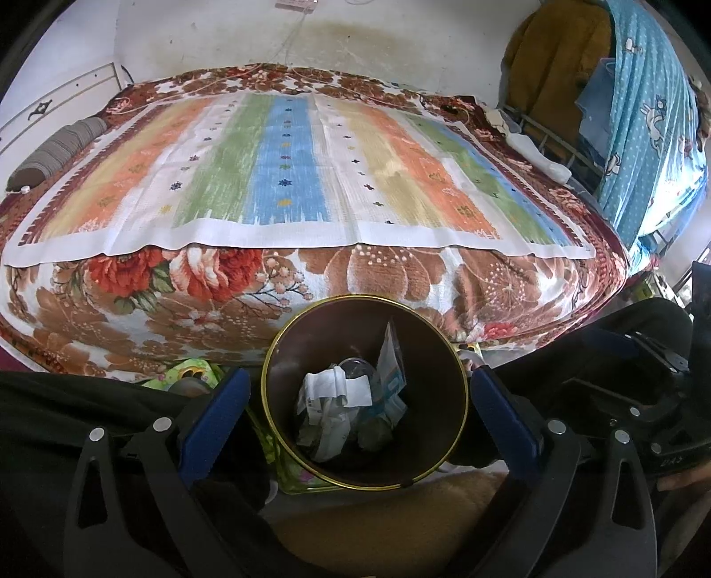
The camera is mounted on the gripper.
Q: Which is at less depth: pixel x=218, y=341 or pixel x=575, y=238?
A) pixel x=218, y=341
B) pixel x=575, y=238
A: A
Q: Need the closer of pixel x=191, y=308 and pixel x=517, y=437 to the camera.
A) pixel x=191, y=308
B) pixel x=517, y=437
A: B
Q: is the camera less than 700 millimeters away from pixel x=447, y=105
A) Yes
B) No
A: B
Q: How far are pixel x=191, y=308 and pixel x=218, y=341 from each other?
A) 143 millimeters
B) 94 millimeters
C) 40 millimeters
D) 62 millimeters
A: B
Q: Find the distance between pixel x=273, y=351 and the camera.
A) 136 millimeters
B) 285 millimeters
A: B
